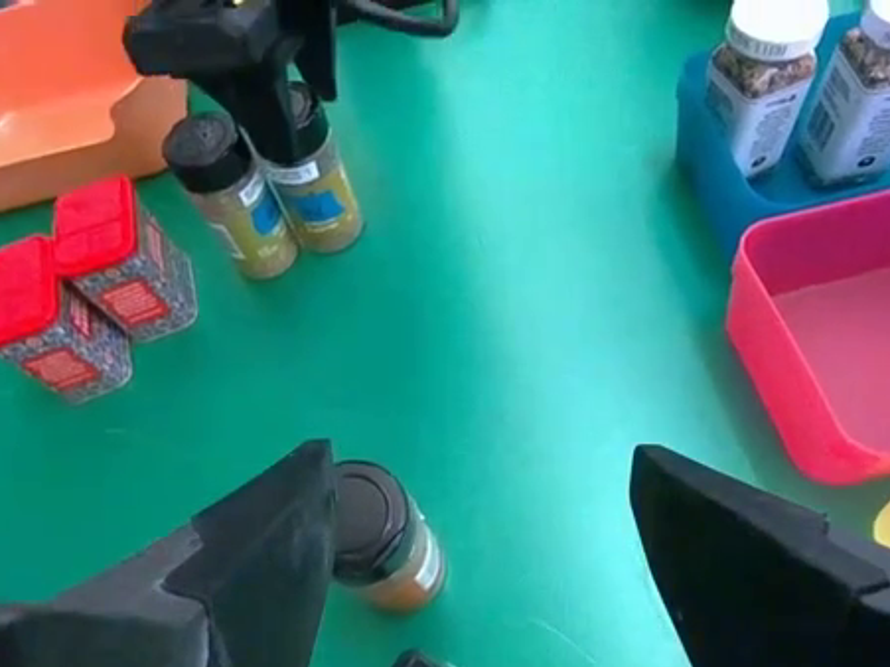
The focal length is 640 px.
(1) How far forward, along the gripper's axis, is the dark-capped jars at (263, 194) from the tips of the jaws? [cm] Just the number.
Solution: 29.5
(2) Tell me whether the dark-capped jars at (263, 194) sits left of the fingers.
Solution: yes
